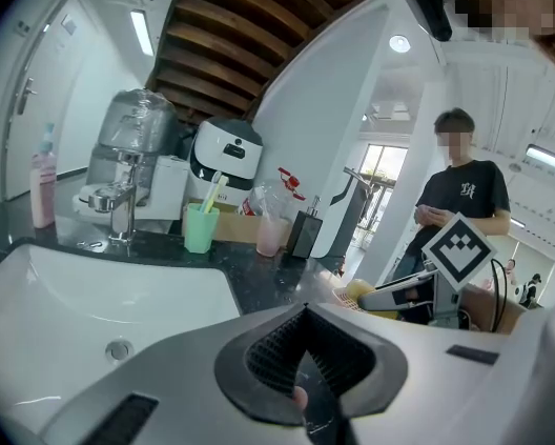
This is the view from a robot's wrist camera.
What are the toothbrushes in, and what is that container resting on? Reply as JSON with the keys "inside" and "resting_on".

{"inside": "light green cup", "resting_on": "dark counter"}

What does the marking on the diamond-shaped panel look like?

It is a black and white pattern of small squares inside a black border, like a printed tracking marker.

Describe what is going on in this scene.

A wide-angle view shows a white sink set in a dark counter, with a faucet, a bottle, cups and other items around it. Part of a gripper fills the bottom of the view. On the right, a person in a black T-shirt stands in a bright indoor space, with other people farther back.

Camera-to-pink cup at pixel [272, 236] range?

The depth is 41.2cm.

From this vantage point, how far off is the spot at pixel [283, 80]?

Roughly 157.3cm.

